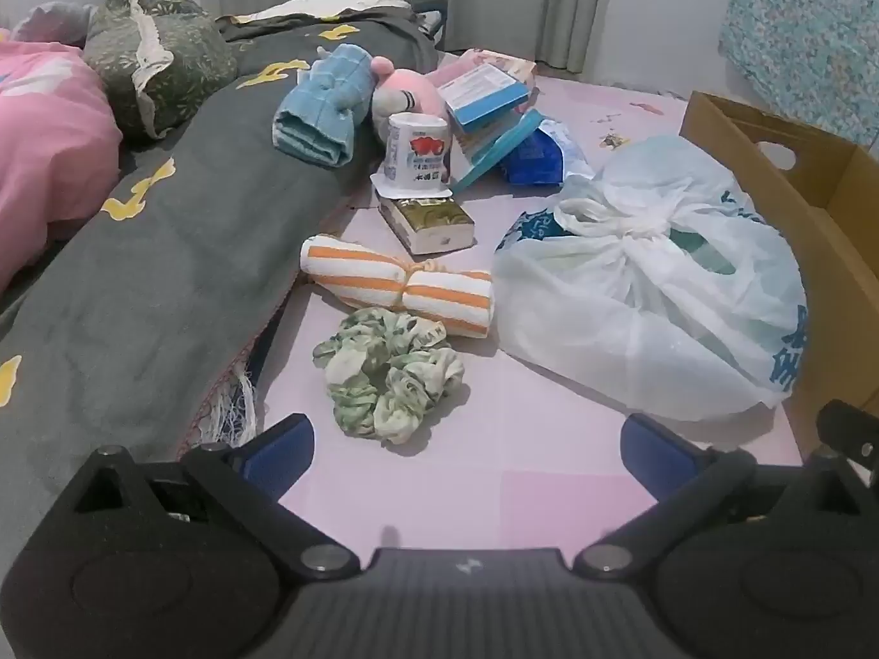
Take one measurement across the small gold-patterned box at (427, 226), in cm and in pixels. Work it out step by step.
Actual span ≈ 6.8 cm
Opposite edges: (389, 225), (474, 229)
Span in the image = √((474 - 389)² + (229 - 225)²) = 85 px
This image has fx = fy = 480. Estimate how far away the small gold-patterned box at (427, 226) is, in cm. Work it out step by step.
Distance = focal length × actual span / span in the image = 480 × 6.8 / 85 = 38.4 cm
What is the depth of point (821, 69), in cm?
105.1
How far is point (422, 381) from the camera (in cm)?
25.1
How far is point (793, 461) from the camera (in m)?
0.26
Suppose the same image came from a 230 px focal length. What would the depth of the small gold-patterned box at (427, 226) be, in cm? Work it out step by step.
Distance = focal length × actual span / span in the image = 230 × 6.8 / 85 = 18.4 cm
